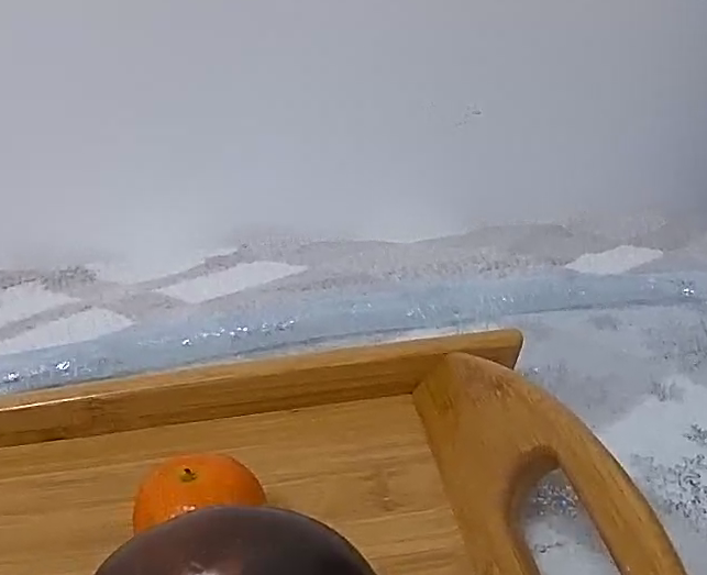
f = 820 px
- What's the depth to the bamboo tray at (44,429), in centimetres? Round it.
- 28 cm
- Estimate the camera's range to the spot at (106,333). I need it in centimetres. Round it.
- 40 cm
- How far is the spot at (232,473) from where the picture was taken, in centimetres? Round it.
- 21 cm
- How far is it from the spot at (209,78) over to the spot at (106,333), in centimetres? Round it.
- 23 cm
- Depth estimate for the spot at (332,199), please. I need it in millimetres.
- 593 mm
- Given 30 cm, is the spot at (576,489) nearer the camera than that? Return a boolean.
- true
